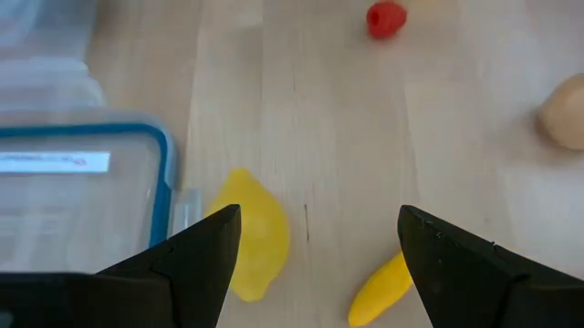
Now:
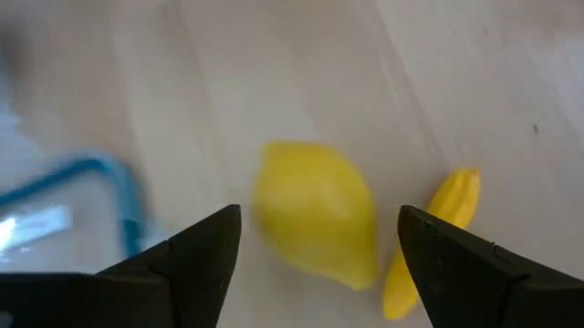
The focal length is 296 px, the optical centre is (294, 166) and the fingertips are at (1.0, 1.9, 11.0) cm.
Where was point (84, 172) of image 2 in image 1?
[137, 132]
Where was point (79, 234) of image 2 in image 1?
[113, 184]
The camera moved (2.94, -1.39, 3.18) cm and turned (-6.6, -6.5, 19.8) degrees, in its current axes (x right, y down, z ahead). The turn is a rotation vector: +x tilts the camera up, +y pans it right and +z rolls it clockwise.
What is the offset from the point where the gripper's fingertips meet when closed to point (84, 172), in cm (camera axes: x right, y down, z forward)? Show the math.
Match in image 1: (137, 132)
Lens distortion: small
Without the rotation = (137, 132) rotated by (6.6, 6.5, -19.8) degrees = (168, 148)
Parallax in x = 168 - 84 = 84 px
Pixels from centre = 168 - 294 = -126 px
Depth = (focal length * move right - pixels from centre * move ahead) / parallax = (296 * 2.94 - (-126) * 3.18) / 84 = (870.24 - (-400.68)) / 84 = 1270.92 / 84 = 15.1 cm
Right of the camera ~ -10.9 cm
Down from the camera ~ 0.3 cm
From the fingertips = (right, down, depth) - fingertips = (-10.9, 0.3, 15.1) - (1.0, 1.9, 11.0) = (-11.9, -1.6, 4.1) cm
Is that point where the fingertips would close? no
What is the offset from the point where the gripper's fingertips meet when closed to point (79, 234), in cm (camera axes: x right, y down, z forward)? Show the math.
Match in image 1: (113, 184)
Lens distortion: small
Without the rotation = (113, 184) rotated by (6.6, 6.5, -19.8) degrees = (167, 201)
Parallax in x = 167 - 79 = 88 px
Pixels from centre = 167 - 294 = -127 px
Depth = (focal length * move right - pixels from centre * move ahead) / parallax = (296 * 2.94 - (-127) * 3.18) / 88 = (870.24 - (-403.86)) / 88 = 1274.1 / 88 = 14.5 cm
Right of the camera = (x - centre x) * depth / focal length = (79 - 294) * 14.5 / 296 = -10.5 cm
Down from the camera = (y - centre y) * depth / focal length = (234 - 166) * 14.5 / 296 = 3.3 cm
From the fingertips = (right, down, depth) - fingertips = (-10.5, 3.3, 14.5) - (1.0, 1.9, 11.0) = (-11.5, 1.4, 3.5) cm
Is that point where the fingertips would close? no
